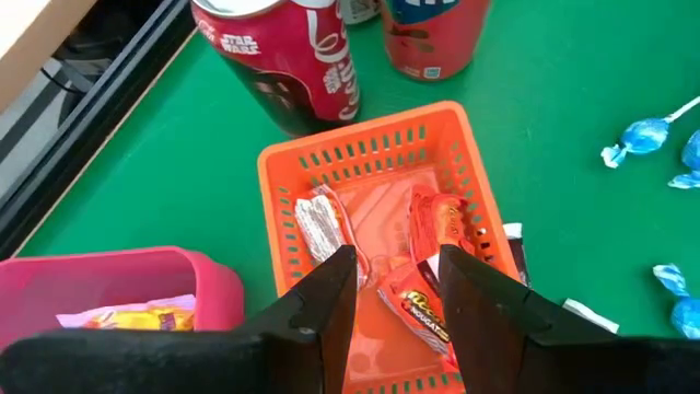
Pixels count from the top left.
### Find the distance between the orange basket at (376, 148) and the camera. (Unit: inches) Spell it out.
eight inches

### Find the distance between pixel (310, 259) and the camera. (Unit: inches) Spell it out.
eight inches

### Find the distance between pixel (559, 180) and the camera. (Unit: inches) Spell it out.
nine inches

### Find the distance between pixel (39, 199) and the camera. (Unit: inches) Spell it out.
ten inches

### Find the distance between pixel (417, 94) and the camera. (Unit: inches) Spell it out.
ten inches

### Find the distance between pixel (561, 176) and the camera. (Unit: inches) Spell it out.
nine inches

